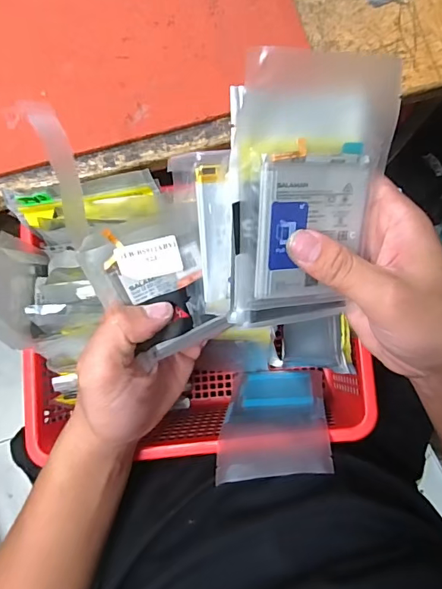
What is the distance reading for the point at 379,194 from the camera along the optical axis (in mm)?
248

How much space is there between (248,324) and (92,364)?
91 mm

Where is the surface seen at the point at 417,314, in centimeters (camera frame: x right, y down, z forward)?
(10.1, 1.0, 22.2)

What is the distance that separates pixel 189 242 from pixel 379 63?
0.458 feet

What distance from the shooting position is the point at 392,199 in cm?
24.3

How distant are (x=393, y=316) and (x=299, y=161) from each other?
0.310 feet

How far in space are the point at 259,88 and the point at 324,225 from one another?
0.08 m

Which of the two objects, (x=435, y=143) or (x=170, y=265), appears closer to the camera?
(x=170, y=265)

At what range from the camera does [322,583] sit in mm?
256

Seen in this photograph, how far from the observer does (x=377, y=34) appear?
33.4cm

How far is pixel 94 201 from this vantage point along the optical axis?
330mm

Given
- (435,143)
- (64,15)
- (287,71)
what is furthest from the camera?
(435,143)

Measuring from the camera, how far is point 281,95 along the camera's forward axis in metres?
0.21

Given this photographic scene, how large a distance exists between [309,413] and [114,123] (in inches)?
10.22

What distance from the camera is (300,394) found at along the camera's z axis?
14.61 inches

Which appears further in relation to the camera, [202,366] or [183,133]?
[202,366]

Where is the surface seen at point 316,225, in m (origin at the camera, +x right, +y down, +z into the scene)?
(0.054, -0.039, 0.247)

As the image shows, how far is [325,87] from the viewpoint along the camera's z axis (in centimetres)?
21.5

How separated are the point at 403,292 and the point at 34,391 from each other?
0.28 m

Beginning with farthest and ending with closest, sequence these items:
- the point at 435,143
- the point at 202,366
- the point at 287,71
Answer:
the point at 435,143 → the point at 202,366 → the point at 287,71

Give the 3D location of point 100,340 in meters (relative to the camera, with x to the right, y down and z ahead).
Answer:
(-0.066, 0.026, 0.261)

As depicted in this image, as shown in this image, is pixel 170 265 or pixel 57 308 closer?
pixel 170 265

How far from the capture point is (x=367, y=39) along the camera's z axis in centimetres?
33.4
